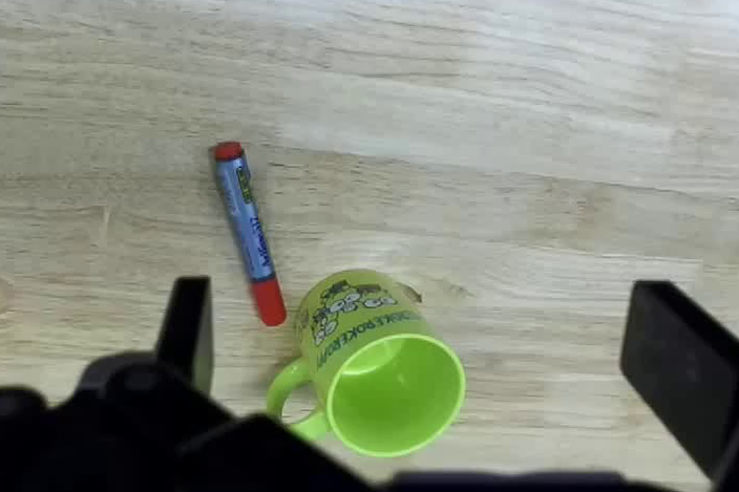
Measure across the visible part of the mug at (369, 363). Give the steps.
True span ≈ 10.8 cm
Opposite edges: (300, 339), (464, 397)
Span in pixels = sqrt((464 - 300)^2 + (397 - 339)^2) = 174 px
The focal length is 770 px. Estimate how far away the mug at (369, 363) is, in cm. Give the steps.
Distance = focal length * true span / span in pixels = 770 * 10.8 / 174 = 47.8 cm
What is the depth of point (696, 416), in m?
0.133
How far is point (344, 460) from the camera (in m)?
0.590
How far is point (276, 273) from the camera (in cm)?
52.2
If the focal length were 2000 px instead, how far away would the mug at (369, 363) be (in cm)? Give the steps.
Distance = focal length * true span / span in pixels = 2000 * 10.8 / 174 = 124.1 cm
